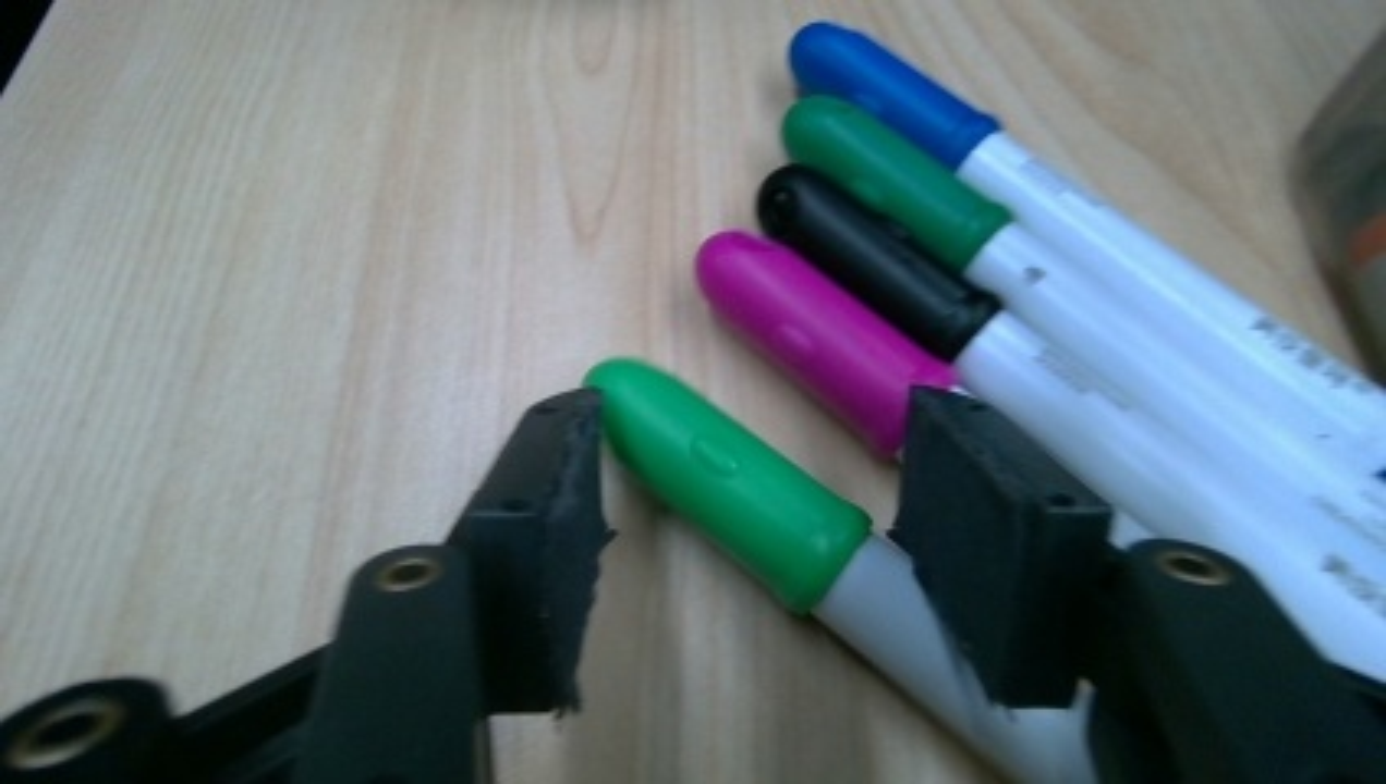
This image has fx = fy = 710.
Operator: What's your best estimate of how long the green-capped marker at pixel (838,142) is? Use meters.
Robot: approx. 0.04 meters
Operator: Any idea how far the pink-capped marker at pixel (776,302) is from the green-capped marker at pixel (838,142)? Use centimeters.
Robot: approx. 4 centimeters
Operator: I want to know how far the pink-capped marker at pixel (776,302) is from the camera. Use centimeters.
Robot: approx. 11 centimeters
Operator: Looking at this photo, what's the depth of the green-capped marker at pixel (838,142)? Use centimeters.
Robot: approx. 13 centimeters
